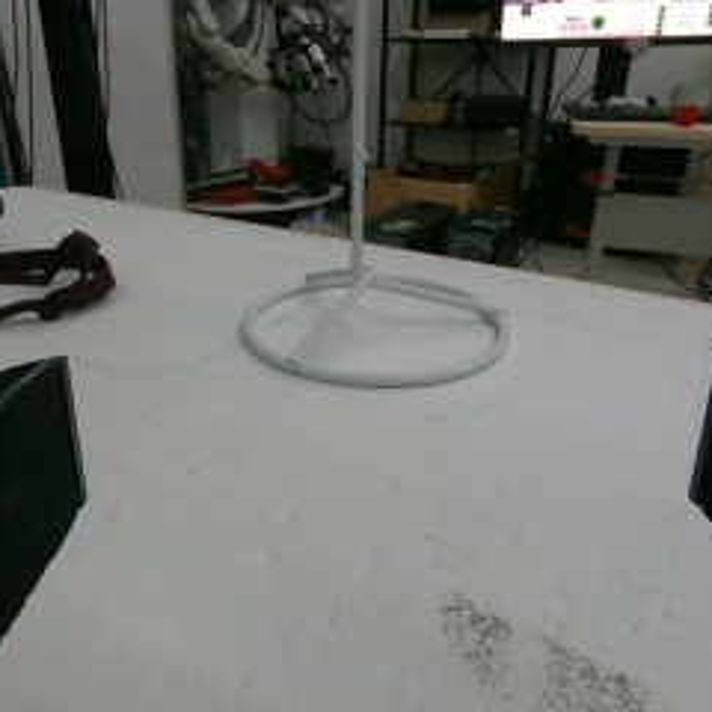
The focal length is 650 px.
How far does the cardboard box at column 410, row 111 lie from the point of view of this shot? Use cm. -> It's about 319 cm away.
